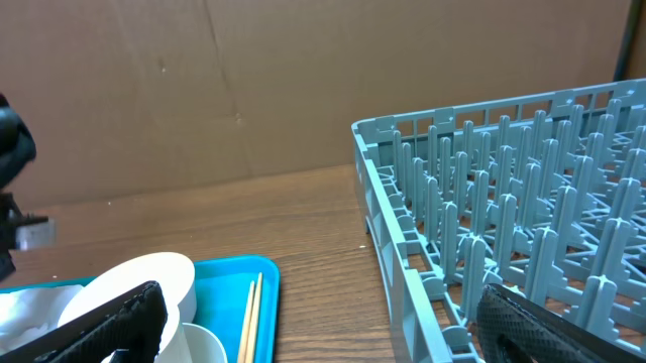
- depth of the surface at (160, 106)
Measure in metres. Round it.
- 0.58 m.
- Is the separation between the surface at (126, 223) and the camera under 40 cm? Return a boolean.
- false
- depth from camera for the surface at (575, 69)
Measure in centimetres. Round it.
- It's roughly 57 cm from the lens.
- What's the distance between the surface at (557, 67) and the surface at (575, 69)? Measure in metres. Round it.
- Around 0.03 m.
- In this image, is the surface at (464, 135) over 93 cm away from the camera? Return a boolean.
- false
